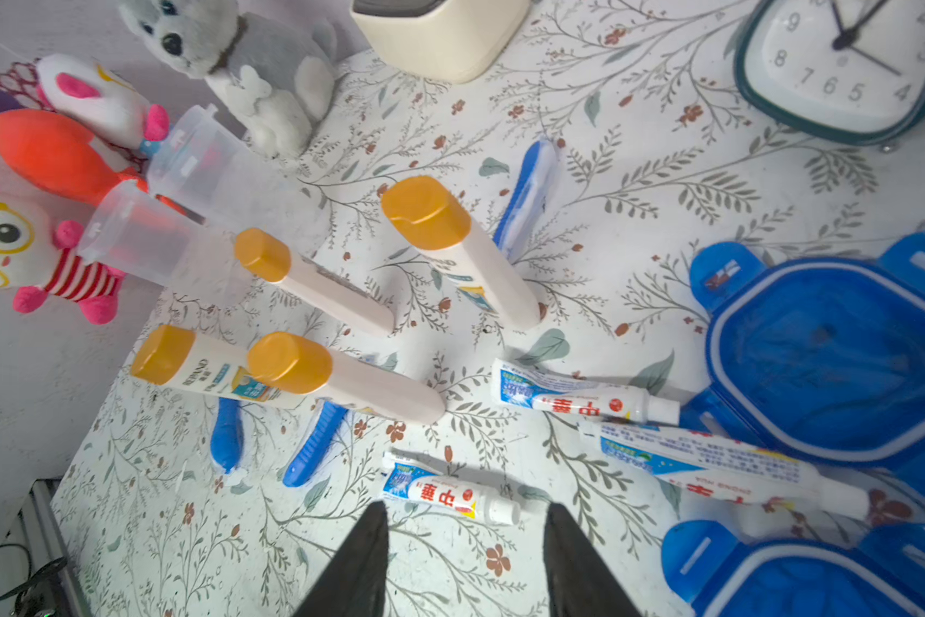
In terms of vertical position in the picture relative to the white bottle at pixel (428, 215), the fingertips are further down.
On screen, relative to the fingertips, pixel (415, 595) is lower.
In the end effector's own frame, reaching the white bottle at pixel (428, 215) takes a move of 1.6 cm left, 5.7 cm up and 8.5 cm forward.
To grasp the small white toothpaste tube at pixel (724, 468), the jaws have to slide right.
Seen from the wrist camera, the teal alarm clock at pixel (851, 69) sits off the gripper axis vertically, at 10.9 cm up.
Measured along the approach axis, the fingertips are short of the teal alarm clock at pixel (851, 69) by 13.2 cm.
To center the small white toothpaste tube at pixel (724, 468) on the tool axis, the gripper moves 11.0 cm right and 3.5 cm down.
